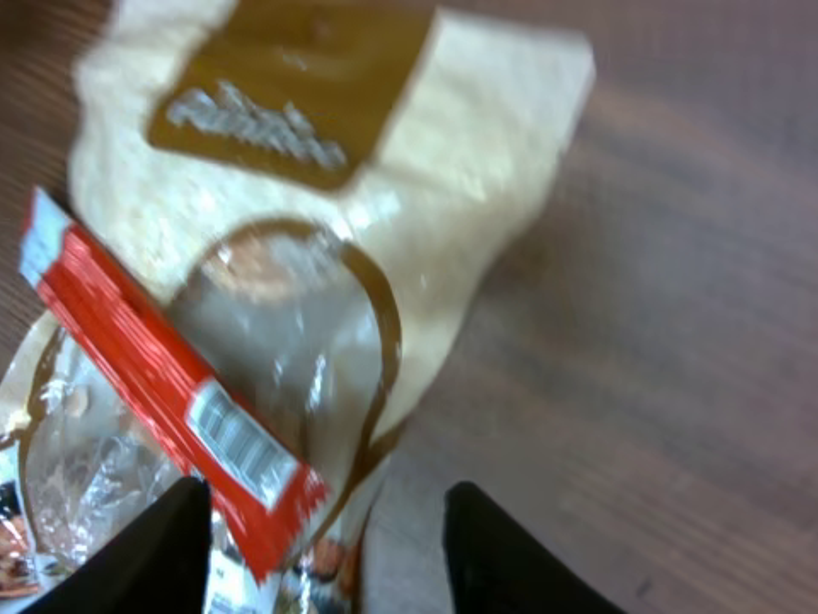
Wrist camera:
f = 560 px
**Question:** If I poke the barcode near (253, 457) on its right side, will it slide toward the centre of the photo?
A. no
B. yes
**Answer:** A

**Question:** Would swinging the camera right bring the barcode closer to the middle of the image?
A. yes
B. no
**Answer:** B

